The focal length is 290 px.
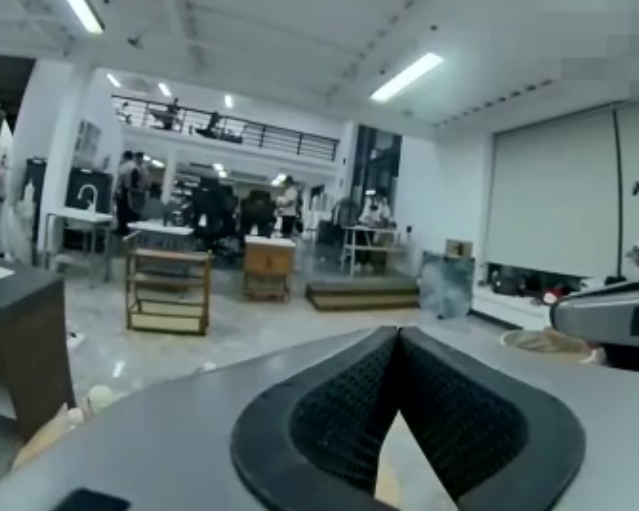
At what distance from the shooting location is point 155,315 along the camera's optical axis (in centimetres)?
254.4

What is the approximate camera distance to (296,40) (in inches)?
97.07

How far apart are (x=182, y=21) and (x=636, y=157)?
4517 mm

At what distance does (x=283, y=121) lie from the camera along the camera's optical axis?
19.391ft

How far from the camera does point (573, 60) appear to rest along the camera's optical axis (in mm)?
1604

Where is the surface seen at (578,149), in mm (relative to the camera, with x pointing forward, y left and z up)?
(2130, -2731, 1019)

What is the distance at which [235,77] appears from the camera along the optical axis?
338.0 centimetres

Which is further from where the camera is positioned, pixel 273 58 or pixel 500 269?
pixel 500 269

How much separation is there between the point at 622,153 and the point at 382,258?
159.15 inches

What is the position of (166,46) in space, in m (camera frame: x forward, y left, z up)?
(2.829, 1.981, 2.335)

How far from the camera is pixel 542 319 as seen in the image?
251.3 cm

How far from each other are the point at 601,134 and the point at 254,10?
368.0 cm

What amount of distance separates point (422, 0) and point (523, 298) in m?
3.35

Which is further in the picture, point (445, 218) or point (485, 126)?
point (445, 218)

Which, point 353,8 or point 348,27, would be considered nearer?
point 353,8

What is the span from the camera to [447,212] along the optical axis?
4.06m

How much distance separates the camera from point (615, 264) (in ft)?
6.30

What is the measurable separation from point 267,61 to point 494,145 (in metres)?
3.23

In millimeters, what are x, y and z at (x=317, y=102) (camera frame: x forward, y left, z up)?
(3714, 100, 2133)

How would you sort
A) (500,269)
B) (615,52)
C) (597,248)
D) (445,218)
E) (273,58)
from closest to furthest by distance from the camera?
1. (615,52)
2. (597,248)
3. (273,58)
4. (500,269)
5. (445,218)

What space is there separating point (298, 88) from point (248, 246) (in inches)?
87.62

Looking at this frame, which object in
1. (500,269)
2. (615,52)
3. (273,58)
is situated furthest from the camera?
(500,269)

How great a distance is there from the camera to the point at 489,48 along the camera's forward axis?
6.143ft
